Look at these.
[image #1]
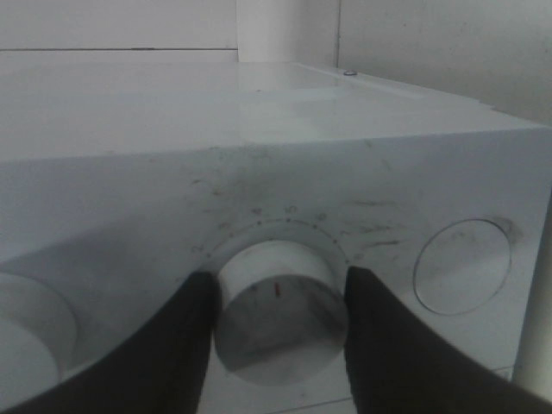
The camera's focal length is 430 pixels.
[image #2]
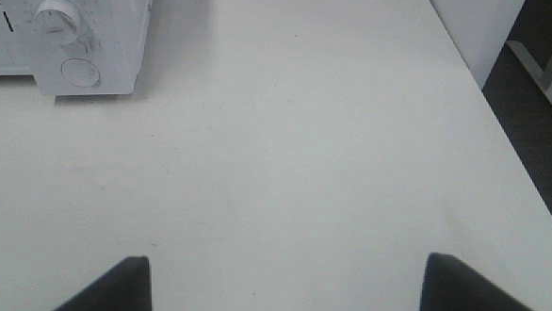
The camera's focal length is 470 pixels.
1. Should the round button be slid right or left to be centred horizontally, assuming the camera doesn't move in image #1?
left
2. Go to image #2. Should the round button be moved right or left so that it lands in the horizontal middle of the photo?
right
